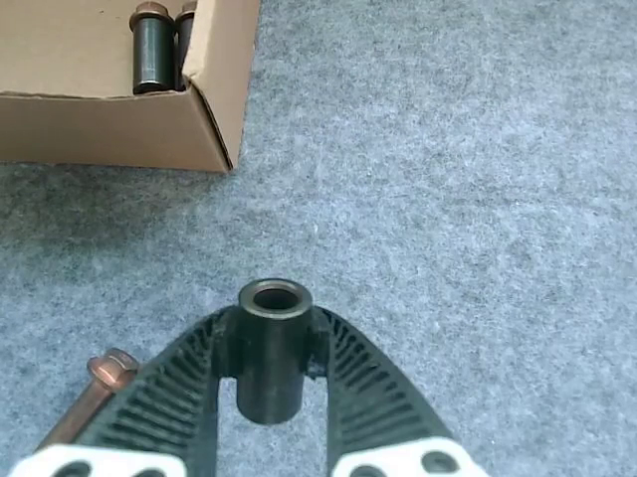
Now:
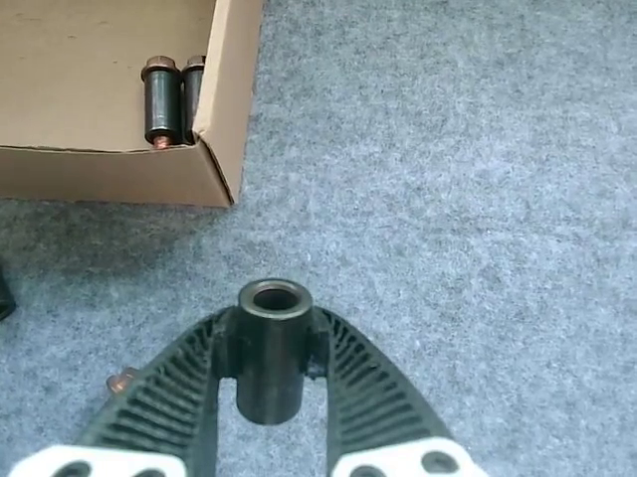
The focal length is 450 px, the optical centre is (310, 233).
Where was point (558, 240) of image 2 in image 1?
[595, 214]
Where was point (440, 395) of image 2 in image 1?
[461, 383]
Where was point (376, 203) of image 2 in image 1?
[392, 170]
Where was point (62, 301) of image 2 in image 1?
[40, 274]
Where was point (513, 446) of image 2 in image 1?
[542, 441]
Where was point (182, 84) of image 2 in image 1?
[176, 36]
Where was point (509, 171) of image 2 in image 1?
[540, 136]
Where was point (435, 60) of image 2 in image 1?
[459, 12]
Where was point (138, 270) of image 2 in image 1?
[125, 241]
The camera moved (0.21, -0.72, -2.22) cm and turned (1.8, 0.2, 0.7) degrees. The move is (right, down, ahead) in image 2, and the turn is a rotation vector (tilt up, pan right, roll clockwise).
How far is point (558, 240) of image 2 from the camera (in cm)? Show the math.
Match in image 1: (595, 214)
Lens distortion: small
Without the rotation = (595, 214) rotated by (-1.8, -0.2, -0.7) degrees = (592, 225)
Disparity in x = 592 - 558 = 34 px
Pixels from centre = 592 - 310 = 282 px
Depth = (focal length * move right - pixels from centre * move ahead) / disparity = (450 * 0.21 - 282 * (-2.22)) / 34 = (94.5 - (-626.04)) / 34 = 720.54 / 34 = 21.2 cm
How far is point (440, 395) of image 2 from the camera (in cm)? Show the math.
Match in image 1: (461, 383)
Lens distortion: small
Without the rotation = (461, 383) rotated by (-1.8, -0.2, -0.7) degrees = (463, 397)
Disparity in x = 463 - 440 = 23 px
Pixels from centre = 463 - 310 = 153 px
Depth = (focal length * move right - pixels from centre * move ahead) / disparity = (450 * 0.21 - 153 * (-2.22)) / 23 = (94.5 - (-339.66)) / 23 = 434.16 / 23 = 18.9 cm
